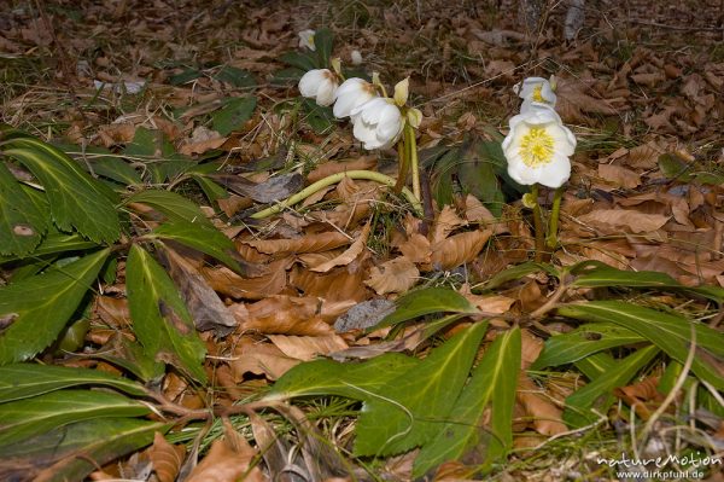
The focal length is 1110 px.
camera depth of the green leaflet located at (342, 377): 32.9 in
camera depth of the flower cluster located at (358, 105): 39.4 in
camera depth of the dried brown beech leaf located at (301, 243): 40.6 in
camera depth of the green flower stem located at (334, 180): 43.4 in
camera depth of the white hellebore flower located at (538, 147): 36.0 in
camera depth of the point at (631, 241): 40.5 in
